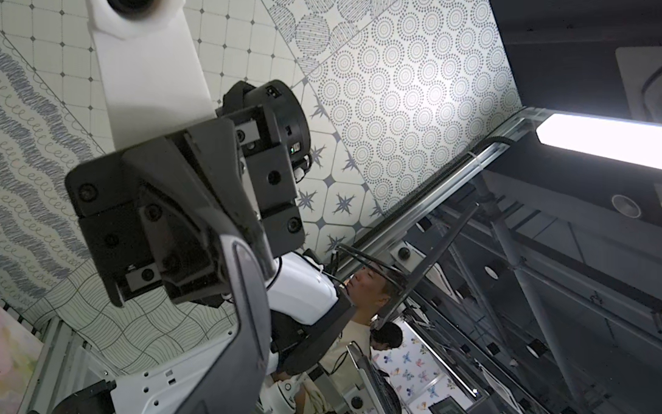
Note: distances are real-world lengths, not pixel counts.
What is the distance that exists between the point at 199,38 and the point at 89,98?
193 millimetres

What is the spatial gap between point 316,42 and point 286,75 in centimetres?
6.9

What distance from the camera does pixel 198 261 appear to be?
0.531ft

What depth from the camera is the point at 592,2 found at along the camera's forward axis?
250.0cm

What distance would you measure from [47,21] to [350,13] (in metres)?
0.470

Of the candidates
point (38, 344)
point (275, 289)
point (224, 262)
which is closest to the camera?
point (224, 262)

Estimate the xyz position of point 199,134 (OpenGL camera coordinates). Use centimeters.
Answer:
(-5.4, 2.8, -16.1)

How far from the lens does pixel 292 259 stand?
1.465 feet

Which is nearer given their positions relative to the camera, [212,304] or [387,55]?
[212,304]

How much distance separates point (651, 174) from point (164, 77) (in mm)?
712

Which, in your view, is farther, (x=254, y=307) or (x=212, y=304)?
(x=212, y=304)

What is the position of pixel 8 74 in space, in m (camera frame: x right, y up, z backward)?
(-0.478, 0.186, -0.527)

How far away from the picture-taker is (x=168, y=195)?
0.134 metres

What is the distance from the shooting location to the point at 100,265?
0.170m

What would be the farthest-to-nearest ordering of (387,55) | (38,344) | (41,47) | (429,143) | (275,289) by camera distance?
(429,143)
(387,55)
(38,344)
(41,47)
(275,289)

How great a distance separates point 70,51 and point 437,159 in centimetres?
67.7

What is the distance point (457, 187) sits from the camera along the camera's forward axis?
878mm

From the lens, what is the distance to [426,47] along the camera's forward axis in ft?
2.538

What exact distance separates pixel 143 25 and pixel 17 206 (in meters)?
0.618

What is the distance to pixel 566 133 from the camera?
2.510 ft

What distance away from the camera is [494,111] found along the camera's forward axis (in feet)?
2.896

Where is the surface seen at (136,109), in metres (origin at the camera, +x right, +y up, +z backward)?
(-0.082, 0.039, -0.161)

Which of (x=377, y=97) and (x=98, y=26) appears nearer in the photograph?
(x=98, y=26)
